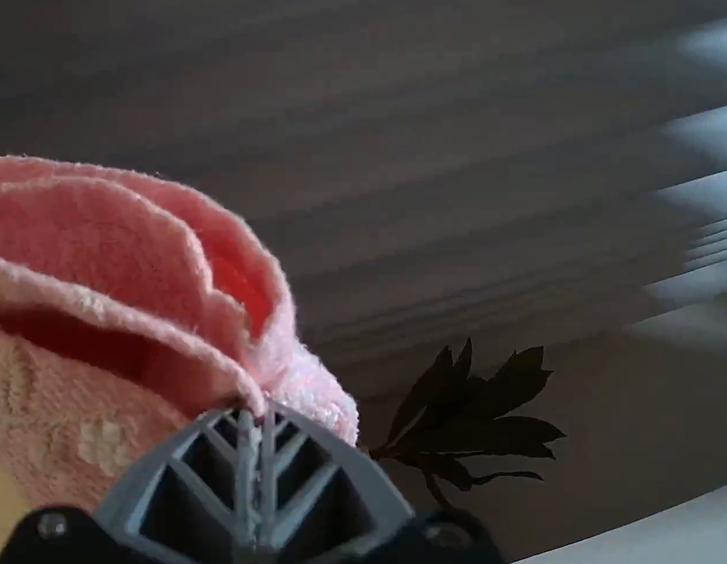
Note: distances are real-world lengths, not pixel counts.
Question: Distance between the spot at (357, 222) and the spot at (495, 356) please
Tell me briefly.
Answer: Approximately 0.76 m.

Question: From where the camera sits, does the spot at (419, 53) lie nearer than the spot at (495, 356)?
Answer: yes

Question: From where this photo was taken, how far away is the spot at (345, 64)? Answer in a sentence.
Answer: I'd say 0.96 m.

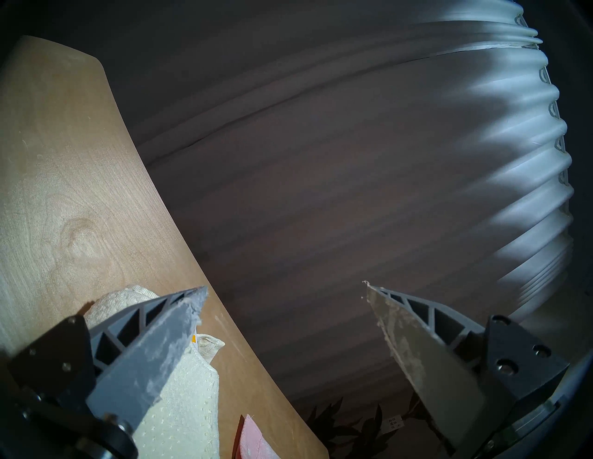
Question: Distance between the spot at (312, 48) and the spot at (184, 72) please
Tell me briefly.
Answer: Approximately 0.48 m.

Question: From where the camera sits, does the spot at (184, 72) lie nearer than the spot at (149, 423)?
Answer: no

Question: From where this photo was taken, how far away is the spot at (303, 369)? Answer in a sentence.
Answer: I'd say 1.18 m.

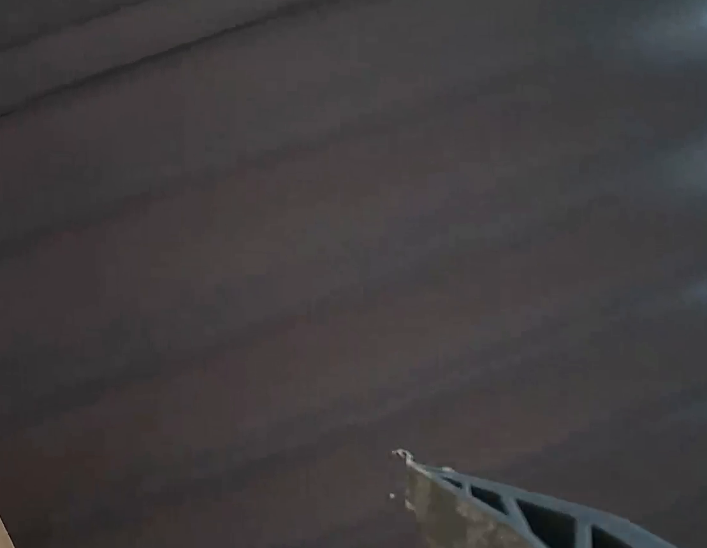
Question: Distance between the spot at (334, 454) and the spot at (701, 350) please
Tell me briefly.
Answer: Approximately 0.72 m.

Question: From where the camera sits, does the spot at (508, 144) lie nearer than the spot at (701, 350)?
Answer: yes

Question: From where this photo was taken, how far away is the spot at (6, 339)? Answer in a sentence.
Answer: I'd say 0.86 m.

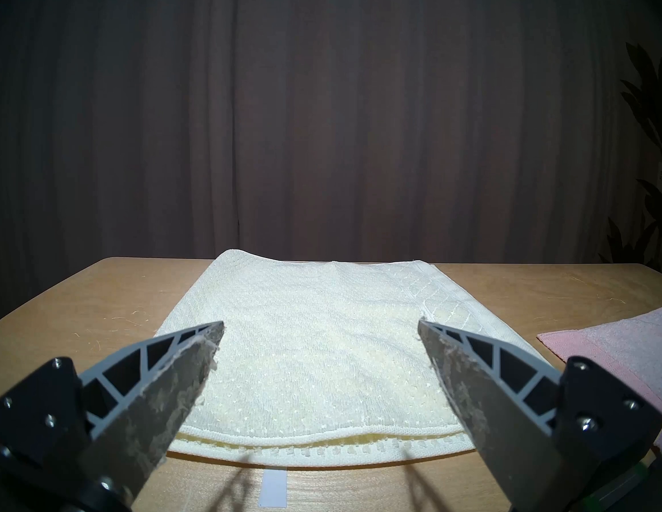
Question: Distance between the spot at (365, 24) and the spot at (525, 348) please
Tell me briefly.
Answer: Approximately 1.04 m.

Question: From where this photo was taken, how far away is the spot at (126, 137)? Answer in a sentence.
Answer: I'd say 0.87 m.

